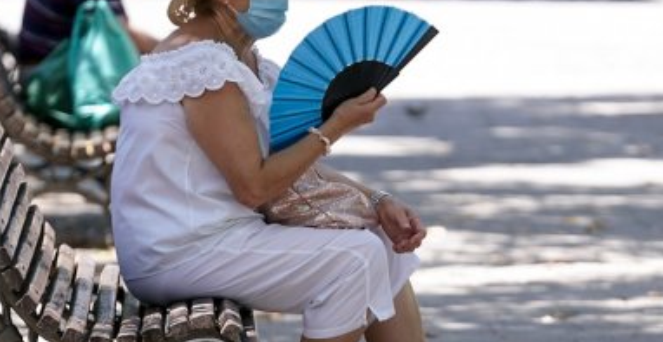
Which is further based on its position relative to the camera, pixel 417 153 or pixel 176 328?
pixel 417 153

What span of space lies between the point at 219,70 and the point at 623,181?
10.2 m

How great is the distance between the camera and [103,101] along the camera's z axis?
18.2 metres

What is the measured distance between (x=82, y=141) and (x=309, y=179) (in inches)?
223

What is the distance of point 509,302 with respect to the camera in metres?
16.5

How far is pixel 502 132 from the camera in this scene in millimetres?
25117

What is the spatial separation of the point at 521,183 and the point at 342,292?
10003 millimetres

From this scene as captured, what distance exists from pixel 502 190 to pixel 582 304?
16.7 feet

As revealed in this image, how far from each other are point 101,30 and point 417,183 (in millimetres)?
4208

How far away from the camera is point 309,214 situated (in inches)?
485

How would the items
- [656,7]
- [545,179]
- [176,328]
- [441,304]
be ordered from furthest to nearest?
[656,7] > [545,179] > [441,304] > [176,328]

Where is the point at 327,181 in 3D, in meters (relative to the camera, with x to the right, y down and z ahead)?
(-0.01, 0.03, 12.54)

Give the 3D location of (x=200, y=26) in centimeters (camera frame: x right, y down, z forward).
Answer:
(-32, -36, 1223)

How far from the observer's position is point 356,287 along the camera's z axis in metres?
11.9

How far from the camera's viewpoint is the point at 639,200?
68.2 feet

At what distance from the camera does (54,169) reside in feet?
61.7

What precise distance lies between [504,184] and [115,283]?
9.25 metres

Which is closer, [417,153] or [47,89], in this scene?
[47,89]

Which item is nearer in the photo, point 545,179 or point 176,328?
point 176,328

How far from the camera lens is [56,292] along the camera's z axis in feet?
39.6

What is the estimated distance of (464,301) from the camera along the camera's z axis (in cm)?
1656

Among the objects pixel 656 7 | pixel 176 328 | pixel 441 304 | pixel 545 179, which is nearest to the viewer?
pixel 176 328

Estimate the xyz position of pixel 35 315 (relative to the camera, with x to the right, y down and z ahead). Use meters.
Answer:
(-0.69, 0.34, 11.53)
